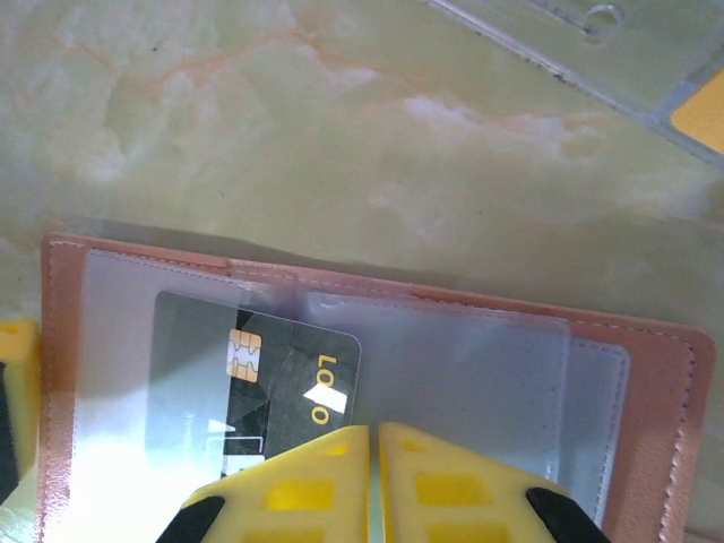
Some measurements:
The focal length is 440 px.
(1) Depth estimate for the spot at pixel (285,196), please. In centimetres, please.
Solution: The spot at pixel (285,196) has a depth from the camera of 10.8 cm.
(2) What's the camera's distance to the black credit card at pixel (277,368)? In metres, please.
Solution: From the viewpoint of this photo, the black credit card at pixel (277,368) is 0.106 m away.
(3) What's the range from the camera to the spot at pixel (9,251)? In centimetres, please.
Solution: From the lens, the spot at pixel (9,251) is about 13.3 cm away.
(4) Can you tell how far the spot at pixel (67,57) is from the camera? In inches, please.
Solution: From the viewpoint of this photo, the spot at pixel (67,57) is 4.9 in away.
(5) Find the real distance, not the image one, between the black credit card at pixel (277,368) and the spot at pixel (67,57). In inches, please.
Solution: The Euclidean distance from the black credit card at pixel (277,368) to the spot at pixel (67,57) measures 4.2 in.
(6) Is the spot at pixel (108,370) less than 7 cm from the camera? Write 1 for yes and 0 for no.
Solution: 0
